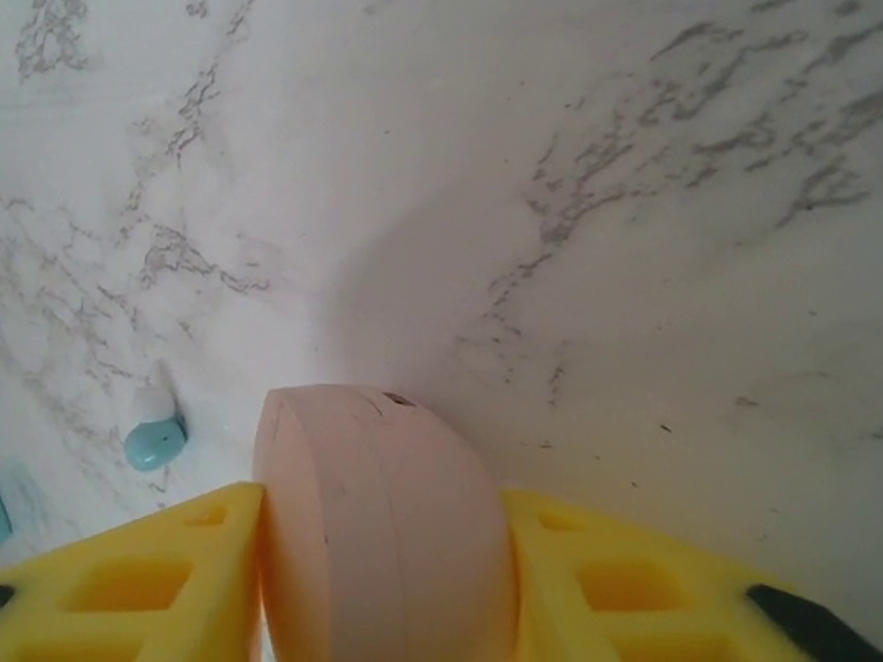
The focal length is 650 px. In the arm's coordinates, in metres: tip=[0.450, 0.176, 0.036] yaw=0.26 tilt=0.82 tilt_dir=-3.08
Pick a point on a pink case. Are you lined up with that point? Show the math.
Pink case: pixel (379, 529)
Where the gripper would land if lowered straight down: (474, 454)
Offset right in the picture: about 0.013 m (measured in the arm's xy plane; from this camera angle, the point appears left of the landing spot)
Offset up in the picture: about 0.012 m (measured in the arm's xy plane; from this camera angle, the point appears below the landing spot)
Picture right, in the arm's axes = (cos(yaw), sin(yaw)) = (cos(0.26), sin(0.26)) = (0.966, 0.257)
Picture up, in the arm's axes = (-sin(yaw), cos(yaw)) = (-0.257, 0.966)
Move = offset right * picture right + offset up * picture up = 0.013 * (0.966, 0.257) + 0.012 * (-0.257, 0.966) = (0.009, 0.015) m
Goal = tip + move = (0.450, 0.176) + (0.009, 0.015) = (0.459, 0.191) m
Distance to move = sqrt(0.009^2 + 0.015^2) = 0.017 m
Lined up (within 0.02 m)? 0.017 < 0.02, so yes
